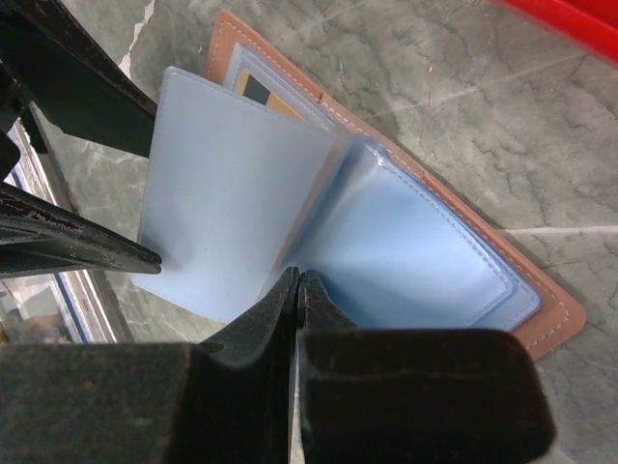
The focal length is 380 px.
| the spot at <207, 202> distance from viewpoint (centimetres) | 14 |
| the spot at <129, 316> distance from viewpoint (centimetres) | 27 |
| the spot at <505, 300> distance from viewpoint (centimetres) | 11 |
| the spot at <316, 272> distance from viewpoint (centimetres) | 14 |
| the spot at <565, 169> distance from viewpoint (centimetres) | 10 |
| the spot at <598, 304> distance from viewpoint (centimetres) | 10 |
